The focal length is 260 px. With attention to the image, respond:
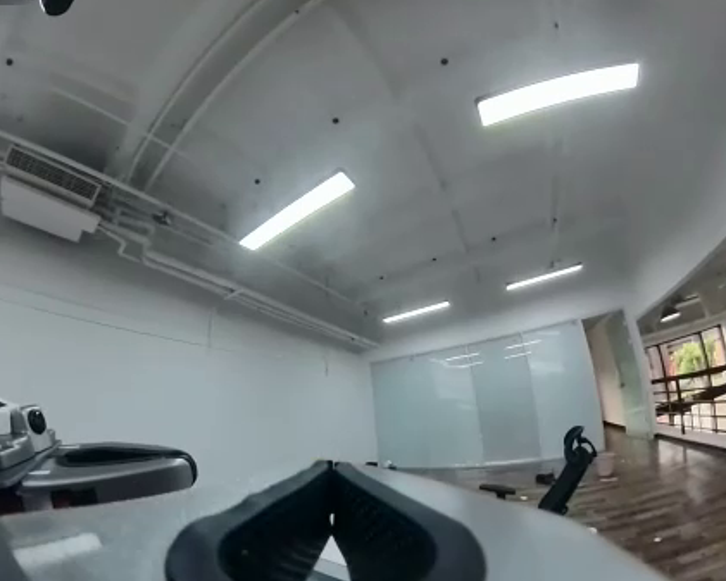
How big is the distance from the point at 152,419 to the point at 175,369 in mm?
486

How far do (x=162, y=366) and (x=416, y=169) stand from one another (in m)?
2.728

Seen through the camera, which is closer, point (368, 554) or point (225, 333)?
point (368, 554)

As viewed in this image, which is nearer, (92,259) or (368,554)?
(368,554)

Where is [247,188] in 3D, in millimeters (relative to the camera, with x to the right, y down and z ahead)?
(-967, -909, 2097)

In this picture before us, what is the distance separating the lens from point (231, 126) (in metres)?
1.607

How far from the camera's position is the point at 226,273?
2406mm

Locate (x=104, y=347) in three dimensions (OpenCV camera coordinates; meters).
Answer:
(-2.043, 0.365, 1.450)

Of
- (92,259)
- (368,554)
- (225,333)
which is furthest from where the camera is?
(225,333)

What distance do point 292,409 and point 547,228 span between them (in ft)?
11.729

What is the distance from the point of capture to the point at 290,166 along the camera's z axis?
198.9cm

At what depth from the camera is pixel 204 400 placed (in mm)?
1982

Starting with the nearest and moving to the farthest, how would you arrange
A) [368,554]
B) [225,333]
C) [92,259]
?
[368,554] → [92,259] → [225,333]

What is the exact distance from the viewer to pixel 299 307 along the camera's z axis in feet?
10.200

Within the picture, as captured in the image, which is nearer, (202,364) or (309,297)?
(202,364)

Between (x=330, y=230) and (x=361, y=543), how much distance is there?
107.22 inches

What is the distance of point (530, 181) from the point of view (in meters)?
2.185

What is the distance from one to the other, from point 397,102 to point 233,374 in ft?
8.913

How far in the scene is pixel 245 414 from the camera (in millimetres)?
2261

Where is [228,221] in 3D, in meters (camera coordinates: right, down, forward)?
(-1.297, -0.719, 2.371)

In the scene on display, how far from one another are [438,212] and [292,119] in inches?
61.40

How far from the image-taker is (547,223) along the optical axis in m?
2.615

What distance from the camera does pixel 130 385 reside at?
1511 mm
